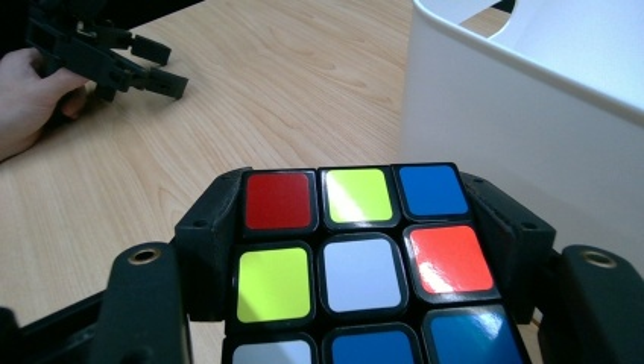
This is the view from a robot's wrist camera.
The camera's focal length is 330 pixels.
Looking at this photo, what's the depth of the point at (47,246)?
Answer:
Approx. 10.0in.
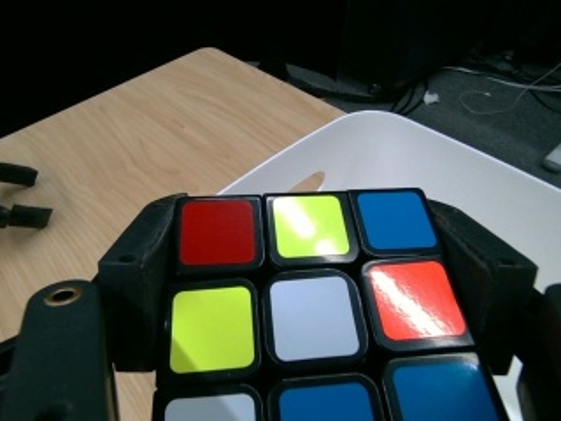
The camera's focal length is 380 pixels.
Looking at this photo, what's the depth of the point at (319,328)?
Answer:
Approx. 3.0in.
